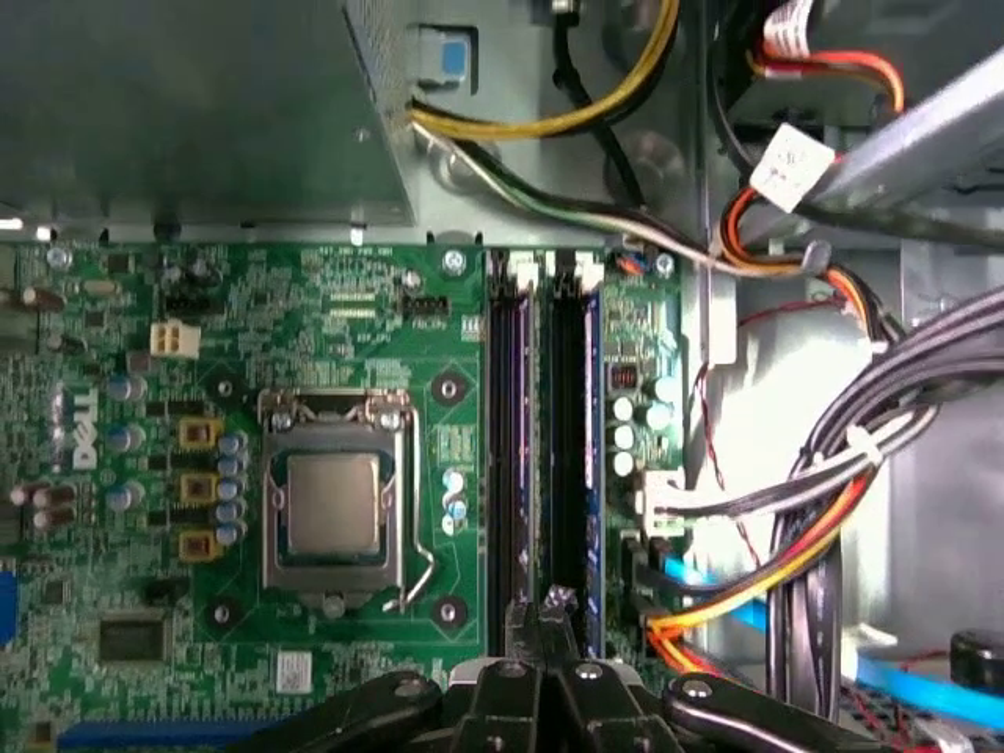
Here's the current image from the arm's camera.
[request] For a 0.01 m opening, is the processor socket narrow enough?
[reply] nope
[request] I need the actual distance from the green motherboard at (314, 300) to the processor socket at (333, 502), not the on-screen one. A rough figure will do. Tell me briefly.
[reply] Somewhere around 0.07 m.
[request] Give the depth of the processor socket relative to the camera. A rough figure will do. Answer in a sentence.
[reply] Its depth is about 0.20 m.
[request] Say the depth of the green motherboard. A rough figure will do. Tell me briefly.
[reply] 0.21 m or so.
